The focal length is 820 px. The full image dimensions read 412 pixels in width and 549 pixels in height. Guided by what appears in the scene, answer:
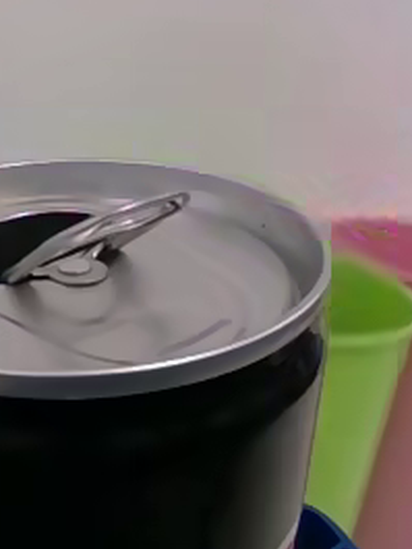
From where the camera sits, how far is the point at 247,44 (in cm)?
45.7

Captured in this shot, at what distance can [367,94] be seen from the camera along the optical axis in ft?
1.73

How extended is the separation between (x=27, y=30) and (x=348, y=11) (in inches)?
8.29

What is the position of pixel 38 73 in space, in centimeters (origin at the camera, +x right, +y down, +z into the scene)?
(-8.1, -9.8, 38.6)

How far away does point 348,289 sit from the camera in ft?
1.48

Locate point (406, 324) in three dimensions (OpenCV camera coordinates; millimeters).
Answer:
(91, 22, 391)

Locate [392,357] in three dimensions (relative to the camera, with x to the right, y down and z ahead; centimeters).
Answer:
(7.8, 3.5, 35.9)

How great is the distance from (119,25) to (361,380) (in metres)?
0.21

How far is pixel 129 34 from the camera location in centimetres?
41.0

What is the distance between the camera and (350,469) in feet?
1.22

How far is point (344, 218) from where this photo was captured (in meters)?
0.55

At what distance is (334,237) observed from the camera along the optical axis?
21.17 inches

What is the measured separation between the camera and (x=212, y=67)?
1.470 feet

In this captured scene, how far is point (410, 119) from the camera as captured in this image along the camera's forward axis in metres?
0.56
